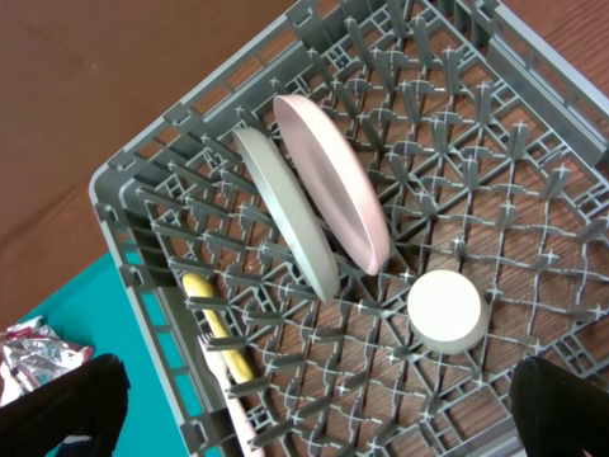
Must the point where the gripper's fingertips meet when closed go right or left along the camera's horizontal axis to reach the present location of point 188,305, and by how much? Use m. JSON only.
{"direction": "left", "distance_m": 0.126}

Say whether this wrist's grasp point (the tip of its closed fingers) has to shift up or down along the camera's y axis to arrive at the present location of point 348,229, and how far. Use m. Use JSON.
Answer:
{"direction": "up", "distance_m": 0.034}

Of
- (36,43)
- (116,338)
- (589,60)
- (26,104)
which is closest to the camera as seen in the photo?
(589,60)

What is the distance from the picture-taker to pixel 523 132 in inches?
14.64

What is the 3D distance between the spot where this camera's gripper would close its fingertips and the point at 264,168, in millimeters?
235

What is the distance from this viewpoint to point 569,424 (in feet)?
0.241

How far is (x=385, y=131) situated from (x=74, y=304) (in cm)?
51.8

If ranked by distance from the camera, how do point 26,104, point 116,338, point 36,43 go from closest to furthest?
1. point 36,43
2. point 26,104
3. point 116,338

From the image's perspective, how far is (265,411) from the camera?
464mm

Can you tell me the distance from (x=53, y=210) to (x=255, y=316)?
0.448m

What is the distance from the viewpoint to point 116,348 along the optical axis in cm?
58.2

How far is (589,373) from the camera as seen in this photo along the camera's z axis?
358 mm

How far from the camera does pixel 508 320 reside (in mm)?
400

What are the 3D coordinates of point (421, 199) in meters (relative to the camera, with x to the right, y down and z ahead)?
(0.112, -0.027, 0.388)

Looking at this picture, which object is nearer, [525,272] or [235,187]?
[525,272]

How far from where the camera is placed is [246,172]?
0.558 meters

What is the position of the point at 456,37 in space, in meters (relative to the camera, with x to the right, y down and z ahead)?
(0.179, -0.225, 0.475)

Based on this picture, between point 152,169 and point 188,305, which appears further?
point 152,169

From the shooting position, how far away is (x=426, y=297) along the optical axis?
33.3cm

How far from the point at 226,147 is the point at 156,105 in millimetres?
175

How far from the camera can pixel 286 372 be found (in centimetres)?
47.9

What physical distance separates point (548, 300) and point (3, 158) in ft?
2.312

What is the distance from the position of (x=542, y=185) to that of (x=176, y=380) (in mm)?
452

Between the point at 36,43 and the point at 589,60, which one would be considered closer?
the point at 589,60

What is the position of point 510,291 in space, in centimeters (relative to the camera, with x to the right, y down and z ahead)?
(20.7, 6.3, 40.6)

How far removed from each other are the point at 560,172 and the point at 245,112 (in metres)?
0.340

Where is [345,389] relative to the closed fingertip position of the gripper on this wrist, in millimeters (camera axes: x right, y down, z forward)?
(39, 128, 320)
